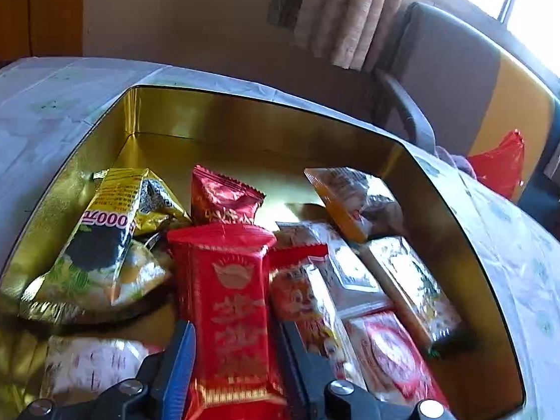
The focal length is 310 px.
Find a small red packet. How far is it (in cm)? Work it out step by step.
Pixel: (223, 198)
Edge pixels: (191, 192), (254, 216)
Size in the image = √((254 − 191)² + (216 − 192)²) = 67 px
Real size ≈ 4.3 cm
Depth = focal length × real size / size in the image = 310 × 4.3 / 67 = 19.9 cm
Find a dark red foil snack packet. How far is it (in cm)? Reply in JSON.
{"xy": [237, 403], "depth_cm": 12.2}
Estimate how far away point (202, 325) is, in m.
0.14
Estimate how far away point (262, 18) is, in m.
1.02
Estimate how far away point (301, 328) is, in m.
0.14
